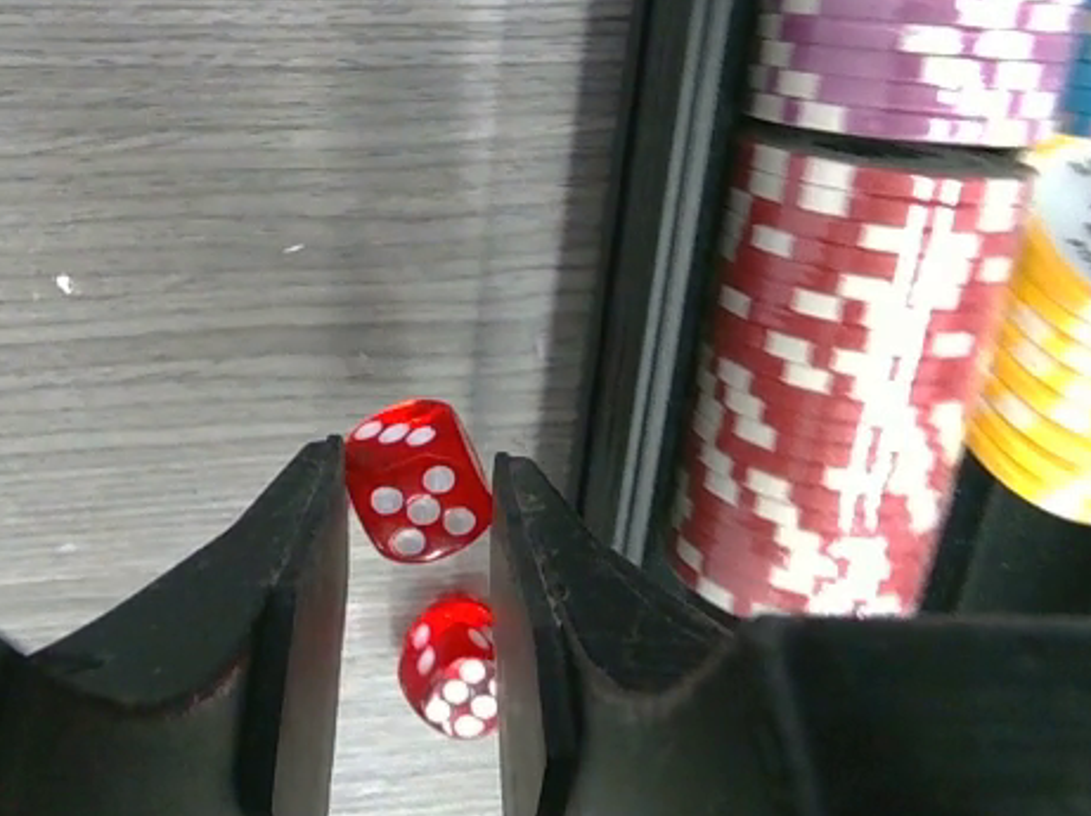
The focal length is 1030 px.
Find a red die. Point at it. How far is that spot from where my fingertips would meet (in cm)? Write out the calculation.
Where the fingertips would meet: at (408, 467), depth ≈ 14.9 cm
Red die: at (420, 486), depth ≈ 14.6 cm
Ahead = object depth - fingertip depth = 14.6 - 14.9 = -0.3 cm
Right of the fingertips ≈ 0.2 cm
Down from the fingertips ≈ 0.2 cm
Straight-line distance = √(ahead² + right² + down²) = √((-0.3)² + 0.2² + 0.2²) = 0.4 cm
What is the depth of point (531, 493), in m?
0.116
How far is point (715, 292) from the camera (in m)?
0.146
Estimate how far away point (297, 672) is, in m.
0.095
